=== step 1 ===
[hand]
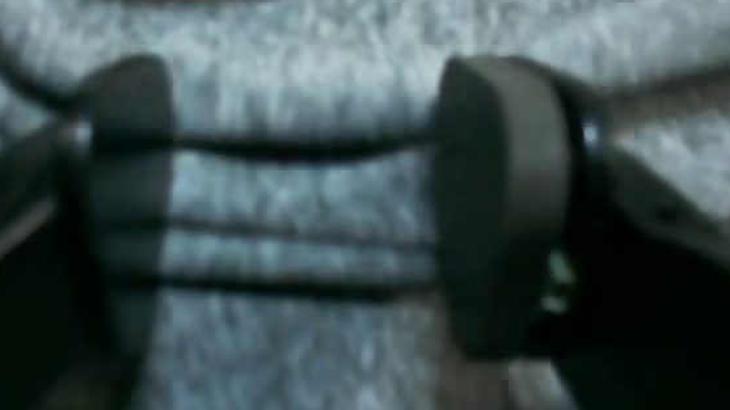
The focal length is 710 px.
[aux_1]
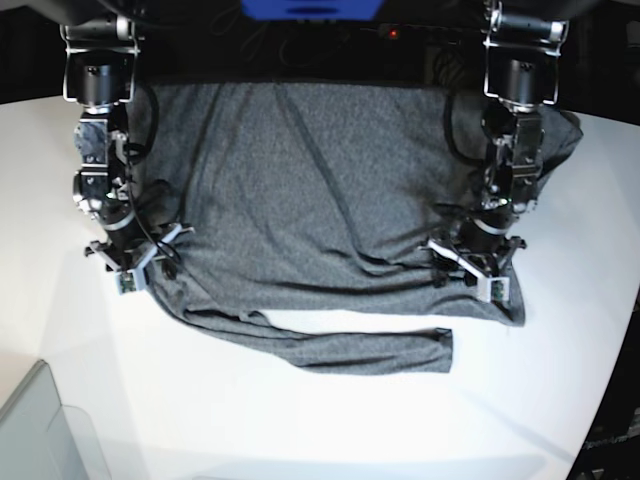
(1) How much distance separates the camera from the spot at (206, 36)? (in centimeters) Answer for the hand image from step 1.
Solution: 11.9 centimetres
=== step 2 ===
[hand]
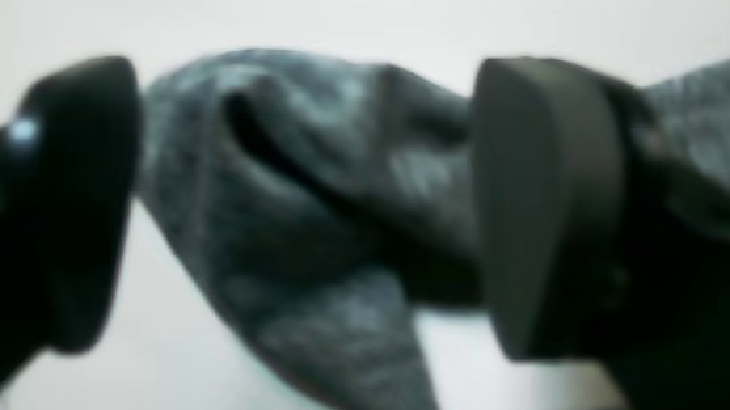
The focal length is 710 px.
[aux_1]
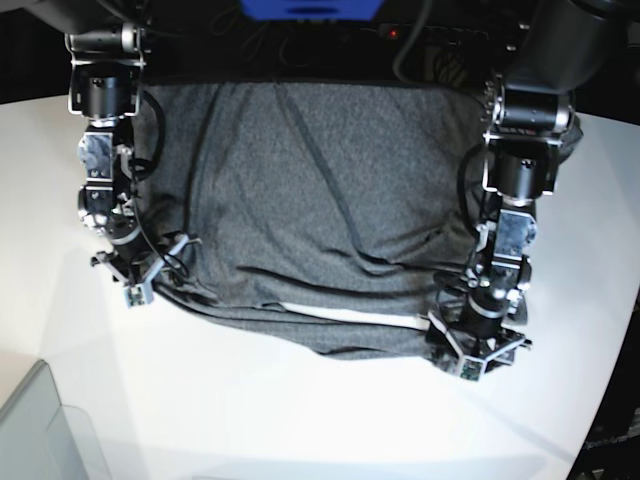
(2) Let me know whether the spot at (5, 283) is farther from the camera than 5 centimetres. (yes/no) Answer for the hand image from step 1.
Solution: Yes
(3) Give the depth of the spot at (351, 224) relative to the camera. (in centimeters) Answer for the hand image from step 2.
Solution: 17.1 centimetres
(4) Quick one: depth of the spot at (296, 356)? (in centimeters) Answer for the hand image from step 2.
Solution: 16.8 centimetres
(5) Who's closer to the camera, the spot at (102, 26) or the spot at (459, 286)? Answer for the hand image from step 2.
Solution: The spot at (459, 286)
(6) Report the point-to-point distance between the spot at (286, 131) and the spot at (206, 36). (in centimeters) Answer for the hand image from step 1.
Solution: 2.3 centimetres
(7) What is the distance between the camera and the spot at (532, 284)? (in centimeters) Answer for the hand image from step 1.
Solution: 9.1 centimetres
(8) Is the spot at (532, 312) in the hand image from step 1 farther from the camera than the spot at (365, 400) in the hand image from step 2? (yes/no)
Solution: No
